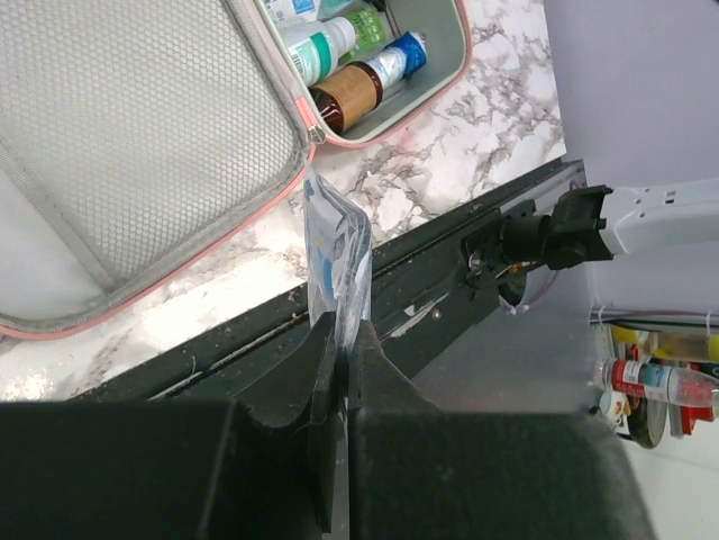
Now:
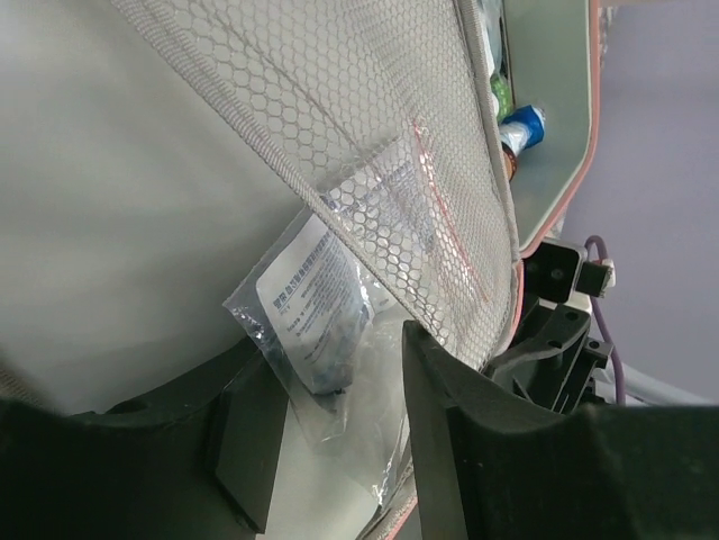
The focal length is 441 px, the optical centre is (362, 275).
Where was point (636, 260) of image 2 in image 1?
[648, 114]
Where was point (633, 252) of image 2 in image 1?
[641, 108]
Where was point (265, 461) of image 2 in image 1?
on the gripper
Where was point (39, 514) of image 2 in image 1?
on the gripper
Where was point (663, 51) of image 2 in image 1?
out of view
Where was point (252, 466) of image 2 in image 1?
on the gripper
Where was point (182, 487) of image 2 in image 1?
on the gripper
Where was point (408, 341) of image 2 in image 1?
on the gripper
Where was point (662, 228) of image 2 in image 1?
[661, 70]
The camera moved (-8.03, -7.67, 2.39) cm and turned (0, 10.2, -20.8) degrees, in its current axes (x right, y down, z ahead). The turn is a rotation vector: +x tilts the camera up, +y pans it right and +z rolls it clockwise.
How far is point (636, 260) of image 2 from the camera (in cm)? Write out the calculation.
Same point in image 1: (648, 114)
Lens distortion: small
Without the rotation = (648, 114) rotated by (0, -10.2, 20.8) degrees = (582, 218)
Disparity in x = 582 - 636 = -54 px
Pixels from centre = 582 - 362 = 220 px
Depth = (focal length * move right - pixels from centre * move ahead) / disparity = (441 * (-8.03) - 220 * 2.39) / (-54) = (-3541.23 - 525.8) / (-54) = -4067.03 / (-54) = 75.3 cm
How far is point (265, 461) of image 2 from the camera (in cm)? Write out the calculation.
Same point in image 1: it moves with the camera, so can't triangulate
Estimated depth ≈ 11.4 cm
